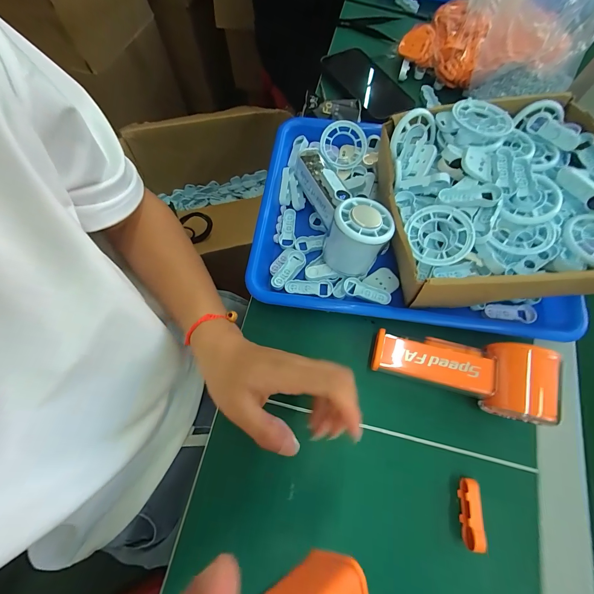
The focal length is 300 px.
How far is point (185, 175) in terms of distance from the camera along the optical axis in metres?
0.803

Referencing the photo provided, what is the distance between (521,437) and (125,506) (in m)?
0.388

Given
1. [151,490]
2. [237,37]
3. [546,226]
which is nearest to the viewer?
[546,226]

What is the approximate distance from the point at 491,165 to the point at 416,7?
0.404 m

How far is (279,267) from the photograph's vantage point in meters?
0.328

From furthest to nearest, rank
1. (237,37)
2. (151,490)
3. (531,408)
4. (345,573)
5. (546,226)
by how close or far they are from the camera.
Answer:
(237,37) > (151,490) > (546,226) > (531,408) > (345,573)

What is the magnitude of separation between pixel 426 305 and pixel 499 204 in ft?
0.343

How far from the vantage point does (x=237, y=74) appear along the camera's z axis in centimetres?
122.1

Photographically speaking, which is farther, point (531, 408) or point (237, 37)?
point (237, 37)

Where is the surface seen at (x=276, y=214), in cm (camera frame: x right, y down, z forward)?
(-2.4, -9.9, 35.3)

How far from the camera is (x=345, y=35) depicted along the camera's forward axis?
49.0 centimetres

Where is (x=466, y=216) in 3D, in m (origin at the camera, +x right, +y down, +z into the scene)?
(0.147, -0.070, 0.257)

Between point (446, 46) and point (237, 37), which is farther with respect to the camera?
point (237, 37)

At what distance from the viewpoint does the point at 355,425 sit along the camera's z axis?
203 mm

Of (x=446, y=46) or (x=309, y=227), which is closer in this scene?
(x=309, y=227)

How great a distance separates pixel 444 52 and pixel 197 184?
0.644m

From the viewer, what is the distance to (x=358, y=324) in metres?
0.316

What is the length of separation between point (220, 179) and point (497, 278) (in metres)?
0.765

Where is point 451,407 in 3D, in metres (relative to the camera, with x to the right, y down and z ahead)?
(0.145, 0.103, 0.277)

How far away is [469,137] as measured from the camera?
0.901ft

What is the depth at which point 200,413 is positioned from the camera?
0.346 meters

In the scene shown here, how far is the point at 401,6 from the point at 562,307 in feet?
1.735

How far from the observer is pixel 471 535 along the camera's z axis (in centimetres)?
23.7
